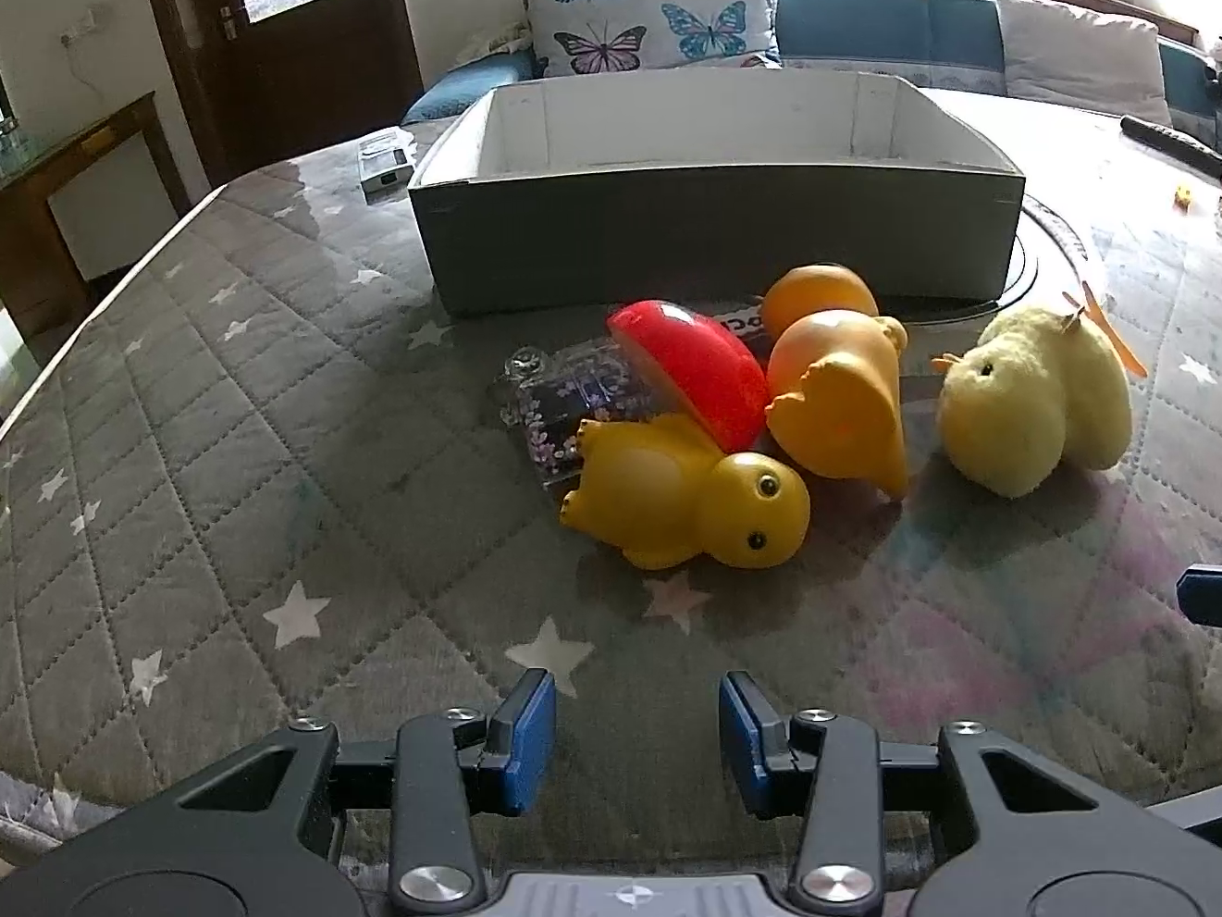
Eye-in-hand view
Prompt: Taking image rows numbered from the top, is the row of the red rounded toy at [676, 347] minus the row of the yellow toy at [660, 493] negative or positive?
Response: negative

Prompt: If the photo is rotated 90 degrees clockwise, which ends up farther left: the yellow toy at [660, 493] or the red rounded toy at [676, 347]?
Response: the yellow toy

